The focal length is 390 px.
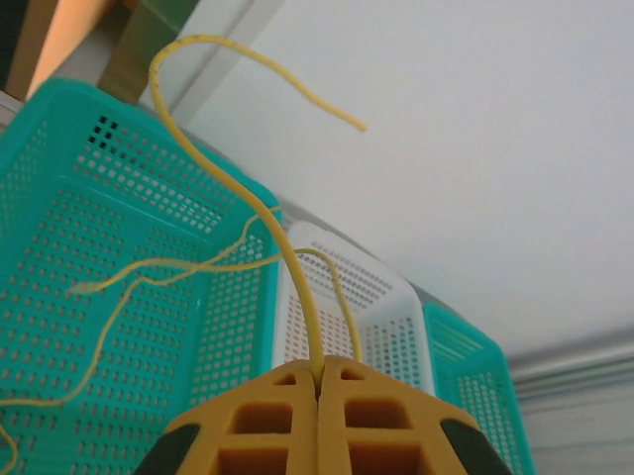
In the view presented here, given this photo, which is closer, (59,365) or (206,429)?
(206,429)

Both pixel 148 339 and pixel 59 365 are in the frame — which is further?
pixel 148 339

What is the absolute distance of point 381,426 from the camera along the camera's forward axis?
0.237 ft

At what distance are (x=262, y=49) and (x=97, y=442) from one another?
0.41 m

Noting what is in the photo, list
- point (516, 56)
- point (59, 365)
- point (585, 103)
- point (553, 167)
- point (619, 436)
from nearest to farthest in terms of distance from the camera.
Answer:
1. point (59, 365)
2. point (516, 56)
3. point (585, 103)
4. point (553, 167)
5. point (619, 436)

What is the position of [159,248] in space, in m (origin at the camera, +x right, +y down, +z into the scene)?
(-0.178, 0.016, 0.447)

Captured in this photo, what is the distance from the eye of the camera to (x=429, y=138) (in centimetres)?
48.5

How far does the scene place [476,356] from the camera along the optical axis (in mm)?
733

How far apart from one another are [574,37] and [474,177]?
0.626 ft

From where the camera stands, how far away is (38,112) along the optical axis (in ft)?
1.03

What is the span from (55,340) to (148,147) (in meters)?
0.20

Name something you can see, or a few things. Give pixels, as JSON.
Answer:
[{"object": "yellow cable", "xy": [287, 257]}]

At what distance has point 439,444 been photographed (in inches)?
2.20

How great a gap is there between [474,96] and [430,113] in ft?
0.17

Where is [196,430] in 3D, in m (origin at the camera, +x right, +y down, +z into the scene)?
(-0.019, 0.032, 0.062)

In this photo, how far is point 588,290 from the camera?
0.70m

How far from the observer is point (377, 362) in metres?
0.58

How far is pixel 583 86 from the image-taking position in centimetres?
41.8
